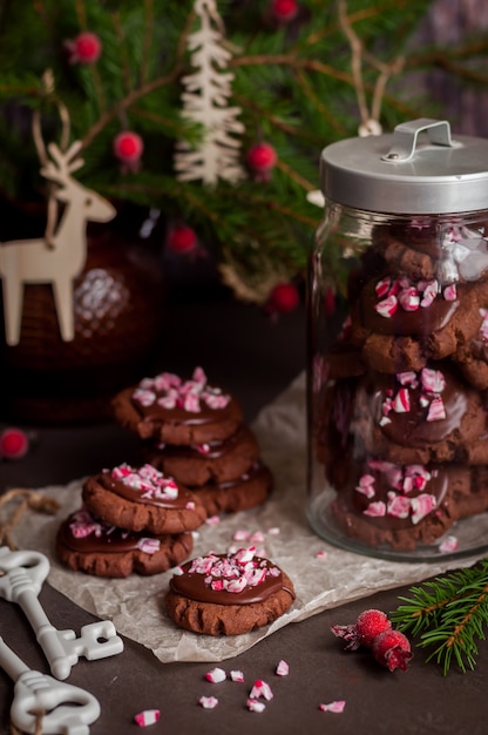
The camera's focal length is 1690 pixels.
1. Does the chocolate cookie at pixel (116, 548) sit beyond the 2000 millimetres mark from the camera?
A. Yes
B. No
B.
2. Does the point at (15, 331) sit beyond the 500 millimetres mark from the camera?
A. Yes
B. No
A.
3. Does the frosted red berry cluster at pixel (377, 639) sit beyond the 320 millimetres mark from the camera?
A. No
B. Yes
B.
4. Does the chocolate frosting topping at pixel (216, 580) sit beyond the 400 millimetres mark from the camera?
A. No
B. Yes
B.
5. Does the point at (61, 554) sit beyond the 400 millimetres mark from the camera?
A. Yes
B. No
A.
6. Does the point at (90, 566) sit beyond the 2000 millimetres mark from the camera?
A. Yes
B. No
B.
